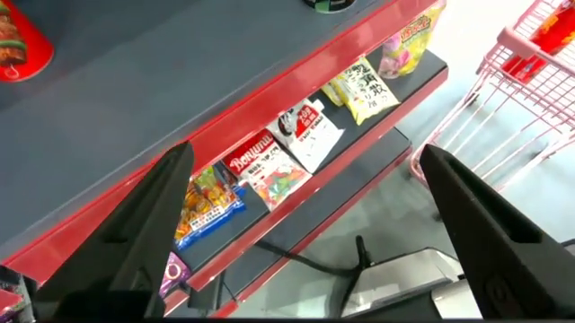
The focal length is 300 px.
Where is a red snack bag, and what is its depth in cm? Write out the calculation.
Location: (258, 161)
Edges: (250, 184), (283, 151)
Apparent size = sqrt((283 - 250)^2 + (184 - 151)^2) = 47 px
Actual size ≈ 10.7 cm
Distance = focal length * actual size / apparent size = 300 * 10.7 / 47 = 68.3 cm
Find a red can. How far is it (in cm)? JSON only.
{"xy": [27, 49], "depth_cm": 29.6}
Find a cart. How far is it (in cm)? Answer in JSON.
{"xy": [486, 151], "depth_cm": 124.2}
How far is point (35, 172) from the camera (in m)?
0.270
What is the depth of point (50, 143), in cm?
28.2
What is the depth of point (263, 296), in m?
1.039
